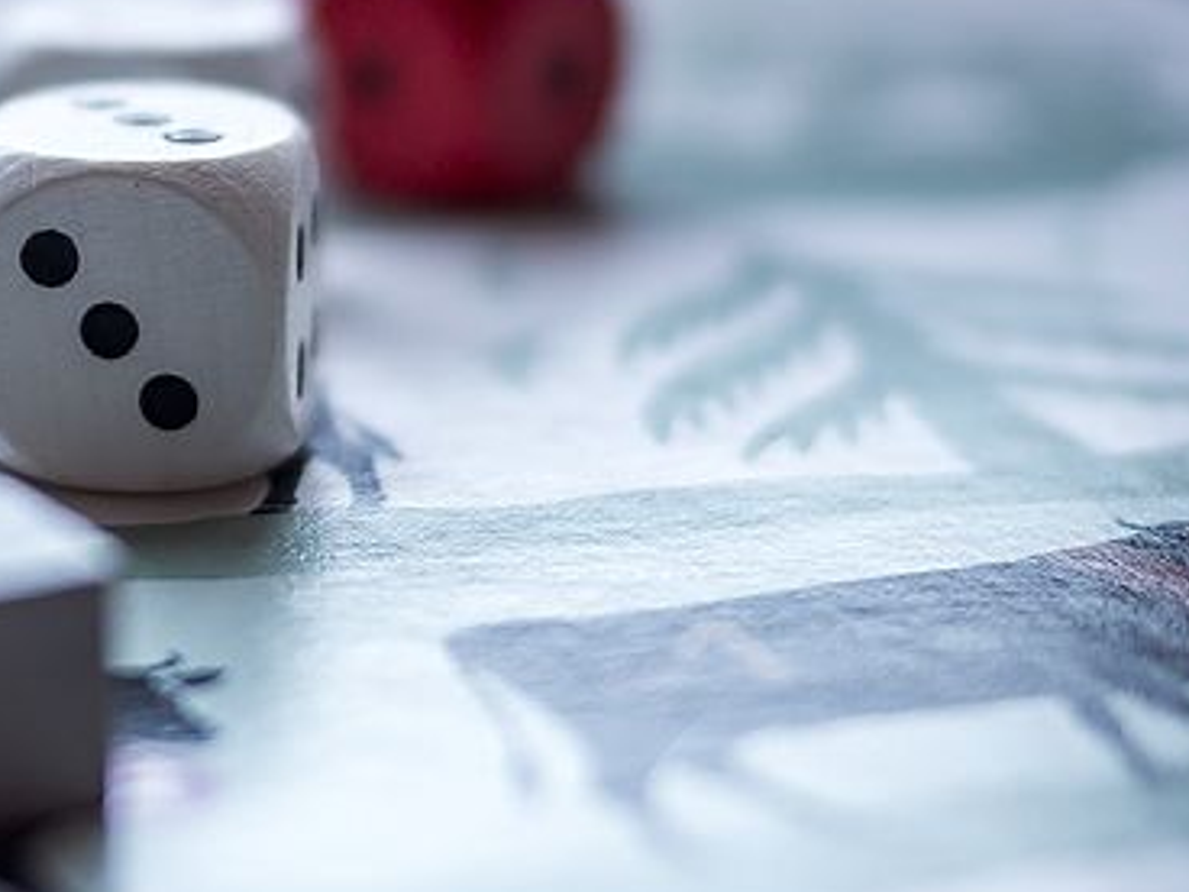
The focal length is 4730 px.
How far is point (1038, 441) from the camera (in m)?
0.206
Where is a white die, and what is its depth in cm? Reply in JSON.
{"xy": [134, 286], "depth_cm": 19.5}
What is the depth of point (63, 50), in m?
0.225
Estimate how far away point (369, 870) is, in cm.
16.9
